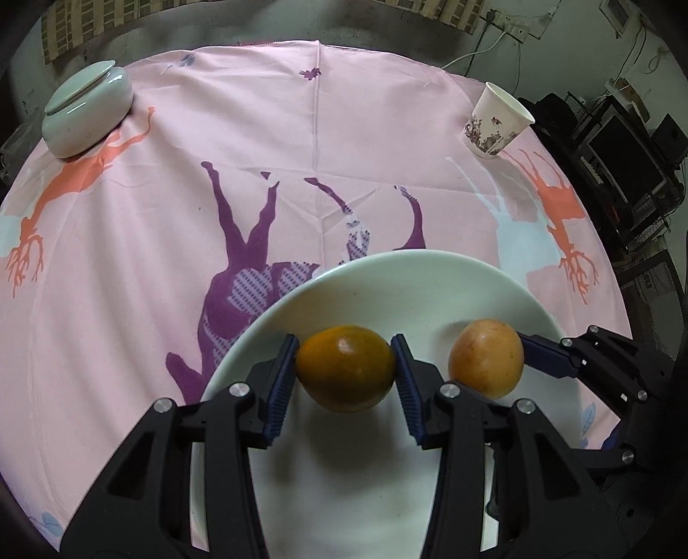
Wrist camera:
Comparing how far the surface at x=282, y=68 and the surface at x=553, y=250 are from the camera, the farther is the surface at x=282, y=68.
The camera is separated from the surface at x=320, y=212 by 7.1 inches.
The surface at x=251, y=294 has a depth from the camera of 5.8 inches.
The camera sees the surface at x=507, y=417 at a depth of 2.5 inches.
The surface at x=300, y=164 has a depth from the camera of 7.9 inches.
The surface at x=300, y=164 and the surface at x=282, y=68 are 7.9 inches apart.
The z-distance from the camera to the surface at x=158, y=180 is 6.6 inches.
